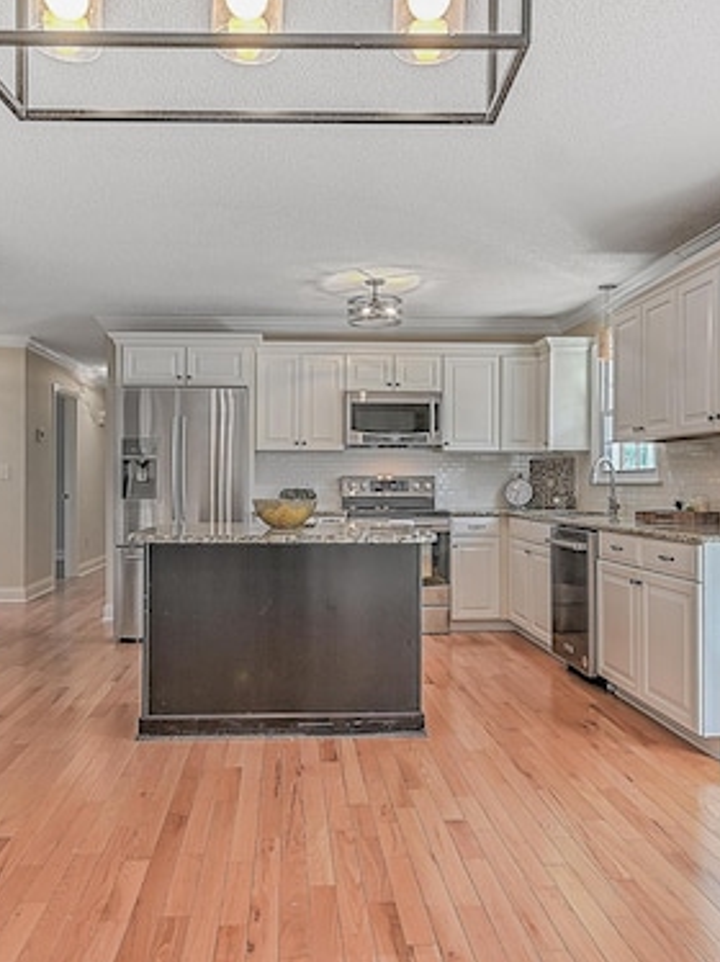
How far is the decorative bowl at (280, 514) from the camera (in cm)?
391.2
